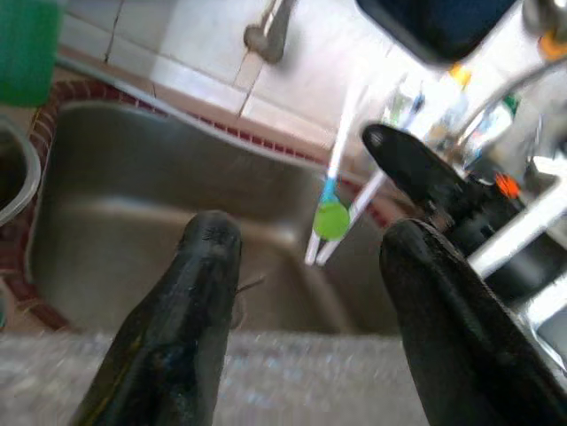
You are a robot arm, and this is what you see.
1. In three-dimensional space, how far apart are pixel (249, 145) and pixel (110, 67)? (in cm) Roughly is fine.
19 cm
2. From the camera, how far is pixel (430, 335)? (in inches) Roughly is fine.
3 in
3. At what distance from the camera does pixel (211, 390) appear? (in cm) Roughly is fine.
7 cm
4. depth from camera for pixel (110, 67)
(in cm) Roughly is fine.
43 cm
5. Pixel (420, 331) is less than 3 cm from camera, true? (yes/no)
no
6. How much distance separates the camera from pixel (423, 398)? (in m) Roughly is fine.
0.08 m
